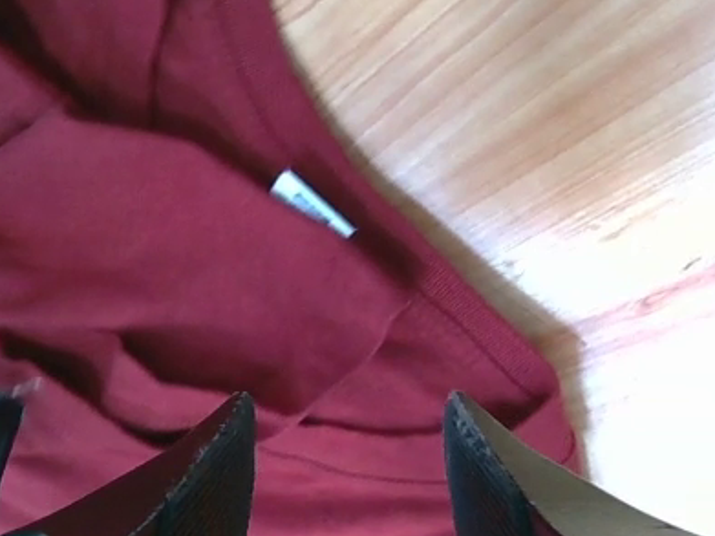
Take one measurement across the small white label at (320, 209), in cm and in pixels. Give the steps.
Actual size ≈ 2.7 cm
Endpoints: (276, 177), (353, 233)
Size in the image = sqrt((353 - 276)^2 + (233 - 177)^2) = 95 px
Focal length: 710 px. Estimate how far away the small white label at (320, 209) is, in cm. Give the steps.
Distance from the camera = focal length * actual size / size in the image = 710 * 2.7 / 95 = 20.2 cm
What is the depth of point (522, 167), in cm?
18.6
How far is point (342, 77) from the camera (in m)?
0.20
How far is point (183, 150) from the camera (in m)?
0.20
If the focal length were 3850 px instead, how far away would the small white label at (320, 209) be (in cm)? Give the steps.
Distance from the camera = focal length * actual size / size in the image = 3850 * 2.7 / 95 = 109.4 cm
